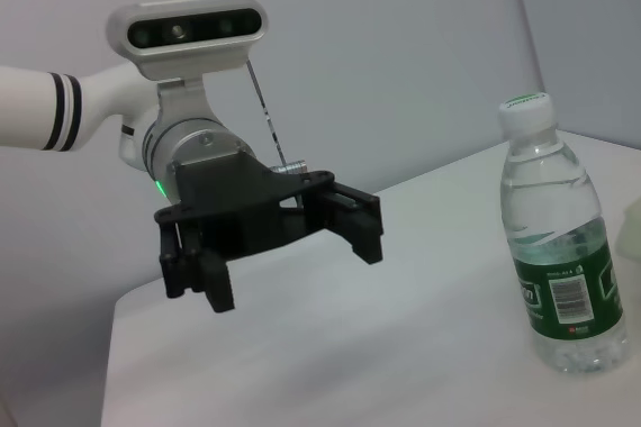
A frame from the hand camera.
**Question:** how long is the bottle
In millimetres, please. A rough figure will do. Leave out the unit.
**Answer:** 179

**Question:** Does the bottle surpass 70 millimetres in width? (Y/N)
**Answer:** N

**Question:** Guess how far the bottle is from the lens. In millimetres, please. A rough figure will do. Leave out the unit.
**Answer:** 405

